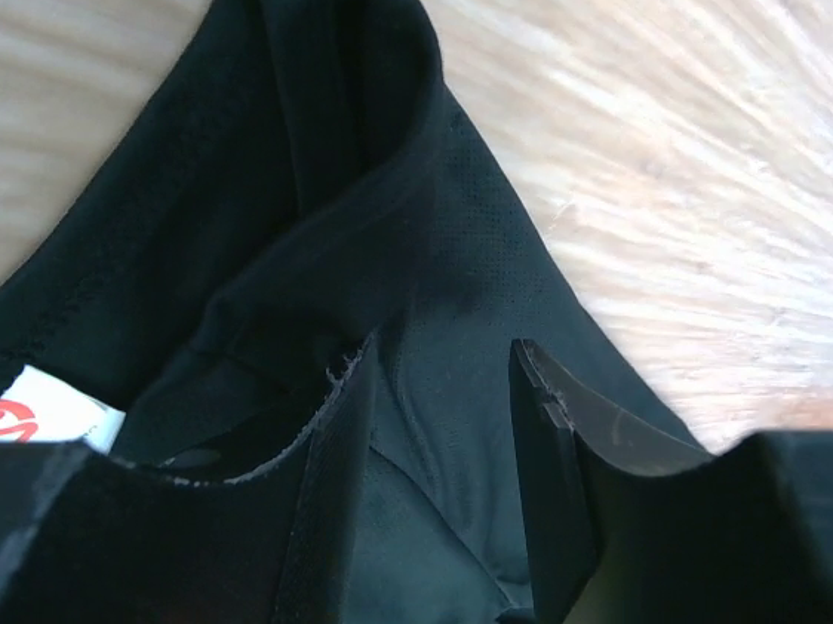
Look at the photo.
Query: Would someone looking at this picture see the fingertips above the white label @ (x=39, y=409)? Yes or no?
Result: yes
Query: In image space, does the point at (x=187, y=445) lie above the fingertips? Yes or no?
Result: no
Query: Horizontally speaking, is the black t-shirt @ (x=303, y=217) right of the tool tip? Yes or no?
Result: no
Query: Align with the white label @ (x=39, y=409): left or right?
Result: left
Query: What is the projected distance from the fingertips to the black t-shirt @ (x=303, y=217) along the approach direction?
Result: roughly 0.7 cm
